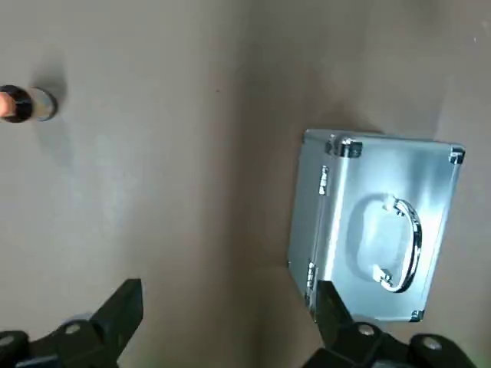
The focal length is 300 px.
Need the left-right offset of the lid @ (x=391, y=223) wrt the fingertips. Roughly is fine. 18 centimetres right
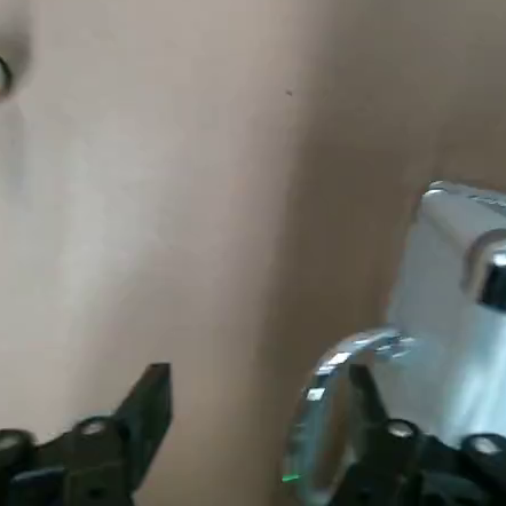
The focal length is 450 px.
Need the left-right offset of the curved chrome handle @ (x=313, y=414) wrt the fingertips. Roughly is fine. 2 centimetres right
